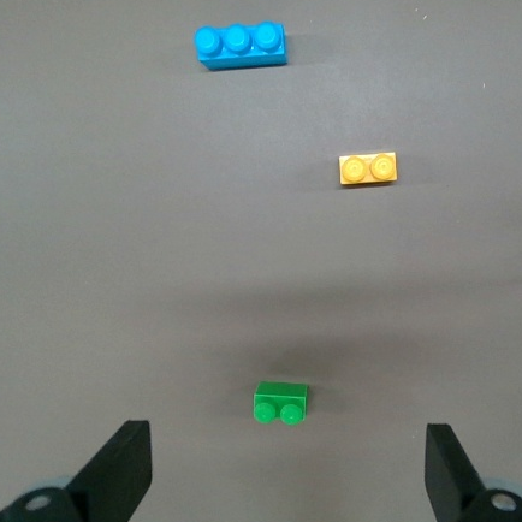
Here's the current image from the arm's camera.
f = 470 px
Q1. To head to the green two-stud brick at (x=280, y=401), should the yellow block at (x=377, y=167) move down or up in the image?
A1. Down.

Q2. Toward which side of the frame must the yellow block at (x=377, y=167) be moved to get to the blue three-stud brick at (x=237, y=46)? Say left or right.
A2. Left.

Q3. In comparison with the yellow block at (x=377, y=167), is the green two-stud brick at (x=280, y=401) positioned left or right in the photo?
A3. Left.

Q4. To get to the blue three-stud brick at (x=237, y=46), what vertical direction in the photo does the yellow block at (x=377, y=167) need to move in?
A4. Up.

